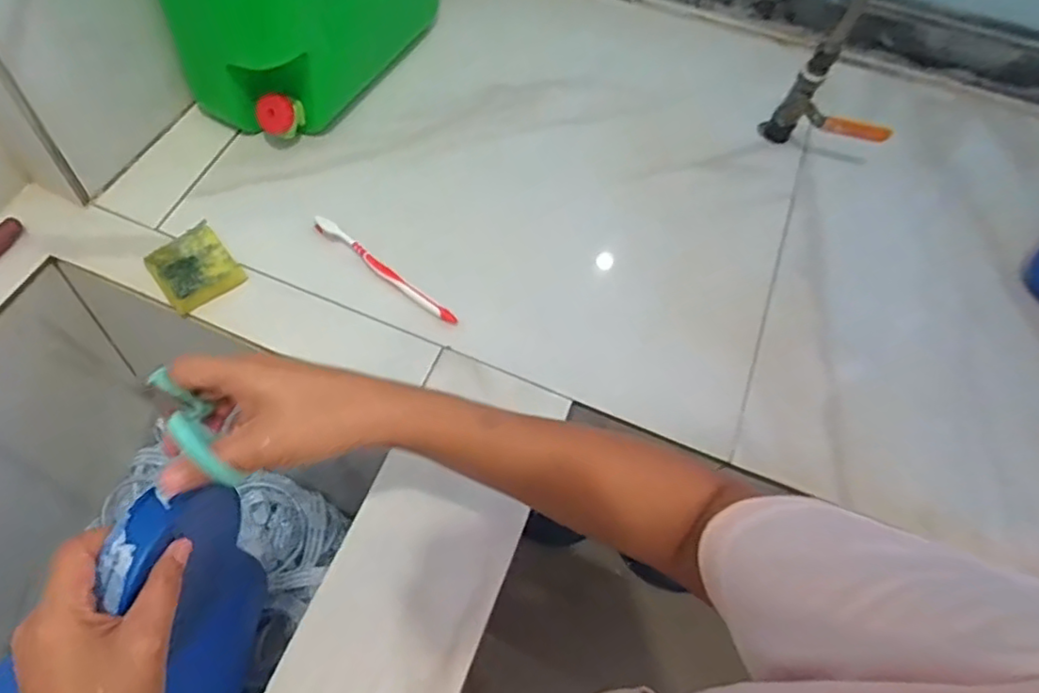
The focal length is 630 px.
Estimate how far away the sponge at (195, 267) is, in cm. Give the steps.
Edge pixels: (161, 290), (228, 249)
Real span across the view ≈ 7.6 cm
Span in pixels = √((228 - 161)² + (290 - 249)²) = 79 px
Distance from the camera = focal length · real span / span in pixels = 630 · 7.6 / 79 = 60.6 cm
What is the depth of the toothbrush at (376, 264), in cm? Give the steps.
Edge pixels: (314, 218), (457, 323)
Real span across the view ≈ 17.7 cm
Span in pixels = √((457 - 314)² + (323 - 218)²) = 177 px
Distance from the camera = focal length · real span / span in pixels = 630 · 17.7 / 177 = 63.0 cm
